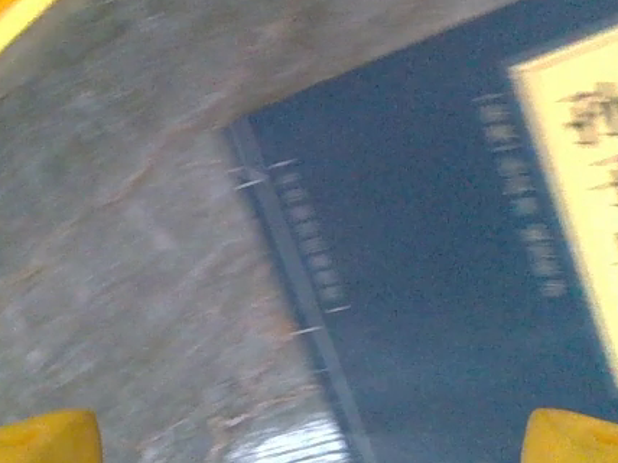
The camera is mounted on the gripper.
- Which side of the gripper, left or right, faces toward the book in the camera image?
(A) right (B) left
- A
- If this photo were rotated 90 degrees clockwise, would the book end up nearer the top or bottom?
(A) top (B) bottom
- B
